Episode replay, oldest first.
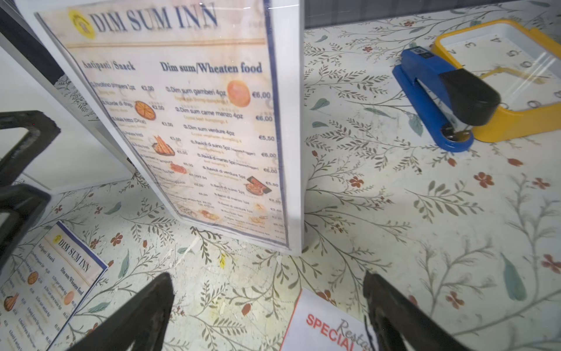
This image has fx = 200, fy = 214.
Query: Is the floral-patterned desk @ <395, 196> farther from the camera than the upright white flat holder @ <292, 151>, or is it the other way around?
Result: The floral-patterned desk
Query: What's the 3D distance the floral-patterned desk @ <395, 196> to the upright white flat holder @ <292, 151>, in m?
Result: 0.164 m
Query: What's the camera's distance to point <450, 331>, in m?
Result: 0.164 m
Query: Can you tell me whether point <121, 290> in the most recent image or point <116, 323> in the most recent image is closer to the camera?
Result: Point <116, 323> in the most recent image
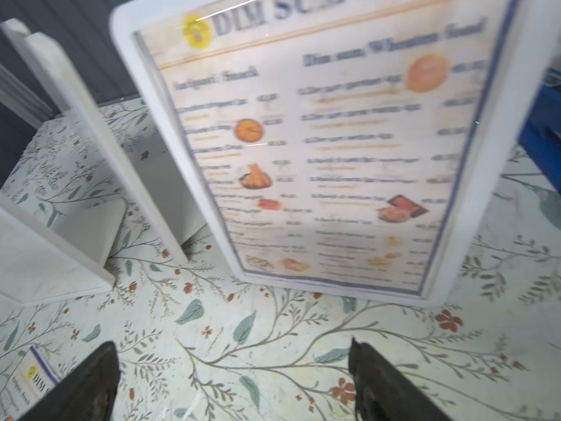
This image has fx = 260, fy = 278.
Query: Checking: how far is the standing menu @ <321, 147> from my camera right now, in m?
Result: 0.146 m
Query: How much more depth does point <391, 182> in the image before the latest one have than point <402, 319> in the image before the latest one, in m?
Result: 0.163 m
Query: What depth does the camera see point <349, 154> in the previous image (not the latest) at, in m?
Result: 0.261 m
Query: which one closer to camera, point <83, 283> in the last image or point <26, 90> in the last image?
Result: Point <83, 283> in the last image
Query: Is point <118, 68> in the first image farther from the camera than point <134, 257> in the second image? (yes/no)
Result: No
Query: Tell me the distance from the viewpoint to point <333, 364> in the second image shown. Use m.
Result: 0.217 m
